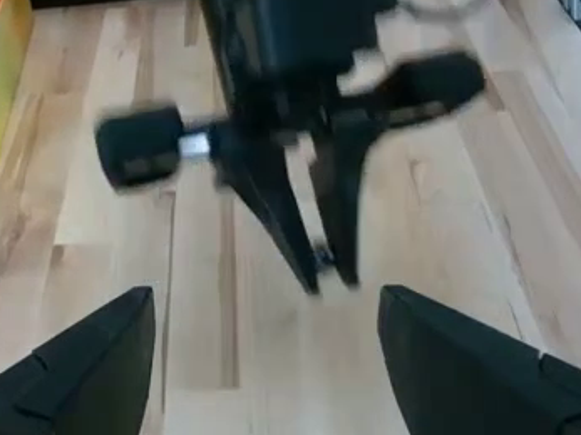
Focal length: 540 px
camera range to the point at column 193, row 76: 48.5 cm.
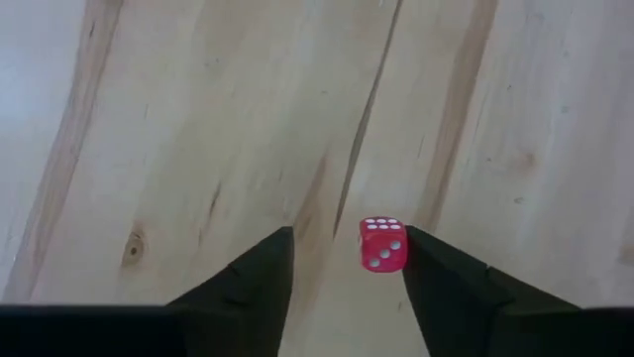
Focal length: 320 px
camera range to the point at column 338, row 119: 14.6 cm.
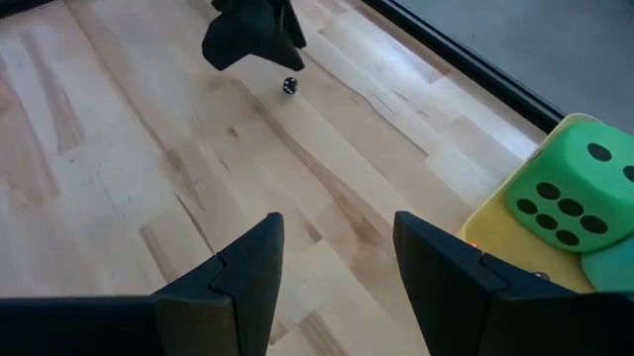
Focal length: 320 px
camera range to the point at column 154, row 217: 30.2 cm.
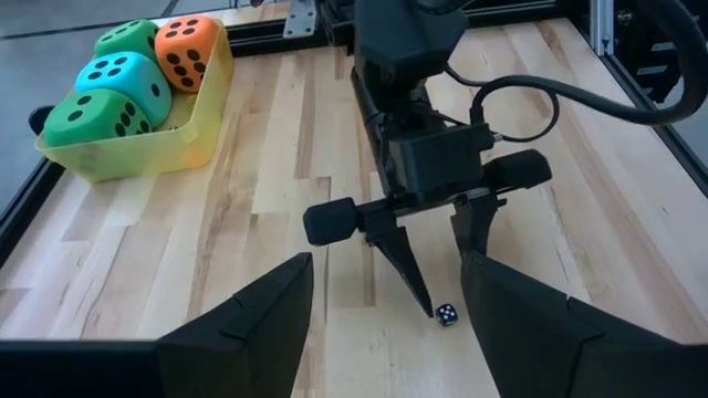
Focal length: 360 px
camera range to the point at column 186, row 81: 52.0 cm.
